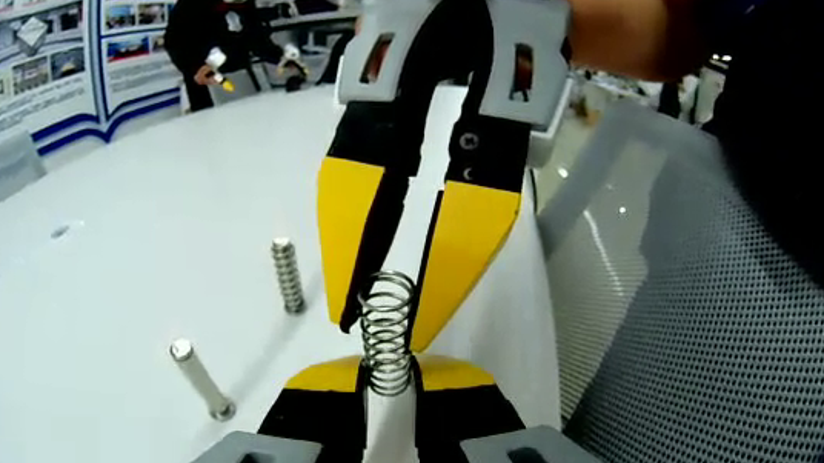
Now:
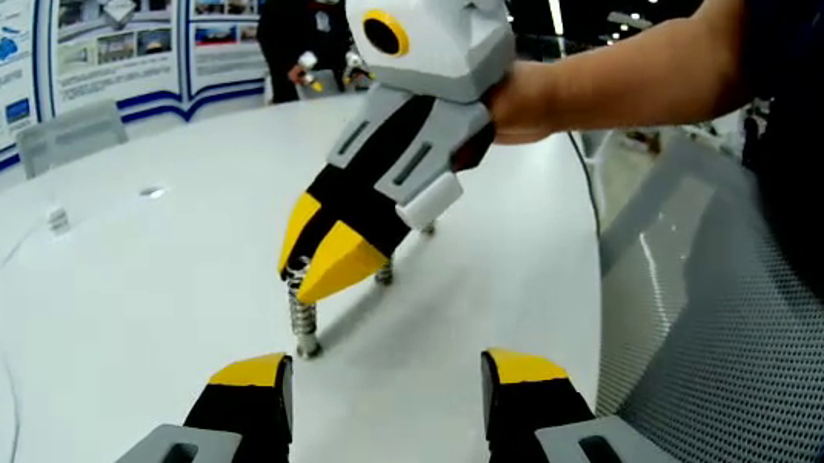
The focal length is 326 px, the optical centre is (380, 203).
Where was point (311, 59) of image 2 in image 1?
[217, 57]
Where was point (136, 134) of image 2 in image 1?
[55, 164]
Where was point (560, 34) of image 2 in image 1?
hidden
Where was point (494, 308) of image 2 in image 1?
hidden
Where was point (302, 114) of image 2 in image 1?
[214, 121]
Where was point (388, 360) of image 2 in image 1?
hidden
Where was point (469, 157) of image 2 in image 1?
moved
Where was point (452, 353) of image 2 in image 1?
hidden
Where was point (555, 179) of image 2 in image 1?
hidden
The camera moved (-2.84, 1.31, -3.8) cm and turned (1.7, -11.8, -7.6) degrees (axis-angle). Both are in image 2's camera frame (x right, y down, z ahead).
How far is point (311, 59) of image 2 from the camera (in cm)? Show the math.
Same point in image 1: (217, 57)
Lens distortion: too large to triangulate
Estimated depth ≈ 139.5 cm
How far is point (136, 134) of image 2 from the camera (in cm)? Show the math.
Same point in image 1: (55, 164)
Lens distortion: too large to triangulate
Estimated depth ≈ 171.8 cm
